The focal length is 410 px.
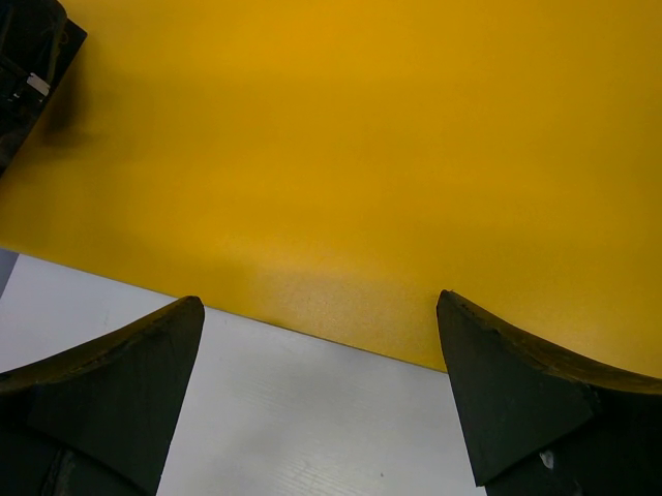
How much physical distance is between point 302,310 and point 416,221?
0.059 m

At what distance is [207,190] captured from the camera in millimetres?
200

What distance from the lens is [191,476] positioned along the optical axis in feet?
1.445

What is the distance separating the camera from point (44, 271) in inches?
22.91

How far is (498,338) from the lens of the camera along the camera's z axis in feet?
0.321

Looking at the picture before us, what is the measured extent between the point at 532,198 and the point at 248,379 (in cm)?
38.0

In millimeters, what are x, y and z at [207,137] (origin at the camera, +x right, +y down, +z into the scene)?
(-64, -57, 207)

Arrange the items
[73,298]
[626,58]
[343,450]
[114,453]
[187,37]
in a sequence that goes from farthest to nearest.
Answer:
[73,298] > [343,450] > [187,37] > [626,58] > [114,453]

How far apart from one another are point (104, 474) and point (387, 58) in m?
0.184

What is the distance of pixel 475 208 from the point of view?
0.514 feet

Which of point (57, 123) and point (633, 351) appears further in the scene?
point (57, 123)

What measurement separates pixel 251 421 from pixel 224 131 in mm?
339

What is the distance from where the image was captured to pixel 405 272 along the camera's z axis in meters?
0.160

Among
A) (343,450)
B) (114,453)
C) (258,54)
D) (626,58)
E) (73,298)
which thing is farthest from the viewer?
(73,298)

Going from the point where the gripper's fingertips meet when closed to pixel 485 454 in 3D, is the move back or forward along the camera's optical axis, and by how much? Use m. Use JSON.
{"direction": "back", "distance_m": 0.045}

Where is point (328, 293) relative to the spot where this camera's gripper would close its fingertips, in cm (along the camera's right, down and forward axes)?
(0.3, -0.1, 2.0)

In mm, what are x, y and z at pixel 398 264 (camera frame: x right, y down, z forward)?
(26, 5, 162)

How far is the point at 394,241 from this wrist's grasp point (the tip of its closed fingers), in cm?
4.1

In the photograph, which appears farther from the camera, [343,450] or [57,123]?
[343,450]

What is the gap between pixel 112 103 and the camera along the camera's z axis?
23.7 cm

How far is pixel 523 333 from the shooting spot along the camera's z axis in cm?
10.1

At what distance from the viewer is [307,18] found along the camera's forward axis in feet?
0.678

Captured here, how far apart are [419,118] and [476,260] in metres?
0.066

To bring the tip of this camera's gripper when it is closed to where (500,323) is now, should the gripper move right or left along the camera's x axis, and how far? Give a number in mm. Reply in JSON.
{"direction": "right", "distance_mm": 49}

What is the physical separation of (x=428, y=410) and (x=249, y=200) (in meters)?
0.298

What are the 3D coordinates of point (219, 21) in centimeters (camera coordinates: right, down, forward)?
(-6.4, -12.9, 22.8)
